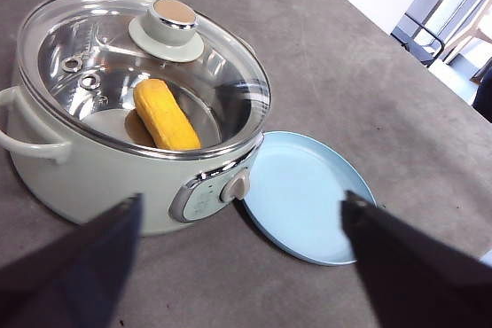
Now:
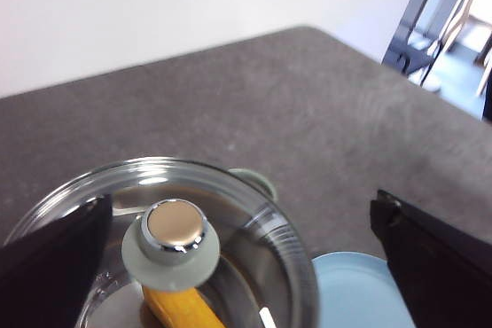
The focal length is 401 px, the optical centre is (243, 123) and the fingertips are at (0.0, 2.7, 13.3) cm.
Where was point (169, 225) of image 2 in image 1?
[169, 12]
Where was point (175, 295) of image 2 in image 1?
[157, 93]
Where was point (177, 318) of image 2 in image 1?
[157, 112]
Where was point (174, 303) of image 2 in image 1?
[156, 102]
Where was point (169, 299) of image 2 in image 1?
[152, 96]
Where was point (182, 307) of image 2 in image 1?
[162, 106]
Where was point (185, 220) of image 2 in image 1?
[182, 15]
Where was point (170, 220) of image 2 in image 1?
[171, 10]
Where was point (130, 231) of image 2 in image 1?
[138, 17]
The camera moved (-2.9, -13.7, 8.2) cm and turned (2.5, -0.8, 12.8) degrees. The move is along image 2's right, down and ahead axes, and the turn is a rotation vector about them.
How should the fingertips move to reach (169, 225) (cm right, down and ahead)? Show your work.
Same point in image 1: (169, 12)
Lens distortion: small
Corrected for the turn = (169, 12) rotated by (-2.5, 0.8, -12.8) degrees = (155, 49)
Parallax in y = 49 − 225 = -176 px
Pixels from centre = 49 − 123 = -74 px
Depth = (focal length × move down − pixels from centre × move ahead) / parallax = (401 × (-13.7) − (-74) × 8.2) / (-176) = (-5493.7 − (-606.8)) / (-176) = -4886.9 / (-176) = 27.8 cm
Right of the camera = (x − centre x) × depth / focal length = (169 − 243) × 27.8 / 401 = -5.1 cm
Down from the camera = (y − centre y) × depth / focal length = (225 − 123) × 27.8 / 401 = 7.1 cm
Offset = (right, down, depth) − fingertips = (-5.1, 7.1, 27.8) − (0.0, 2.7, 13.3) = (-5.1, 4.4, 14.5) cm
If I closed now, would that point be between the fingertips? no
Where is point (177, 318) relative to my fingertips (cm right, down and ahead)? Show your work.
Same point in image 1: (157, 112)
Lens distortion: small
Corrected for the turn = (157, 112) rotated by (-2.5, 0.8, -12.8) degrees = (164, 148)
Parallax in y = 148 − 318 = -170 px
Pixels from centre = 148 − 123 = 25 px
Depth = (focal length × move down − pixels from centre × move ahead) / parallax = (401 × (-13.7) − 25 × 8.2) / (-170) = (-5493.7 − 205) / (-170) = -5698.7 / (-170) = 33.5 cm
Right of the camera = (x − centre x) × depth / focal length = (177 − 243) × 33.5 / 401 = -5.5 cm
Down from the camera = (y − centre y) × depth / focal length = (318 − 123) × 33.5 / 401 = 16.3 cm
Offset = (right, down, depth) − fingertips = (-5.5, 16.3, 33.5) − (0.0, 2.7, 13.3) = (-5.5, 13.6, 20.2) cm
If I closed now, would that point be between the fingertips? no
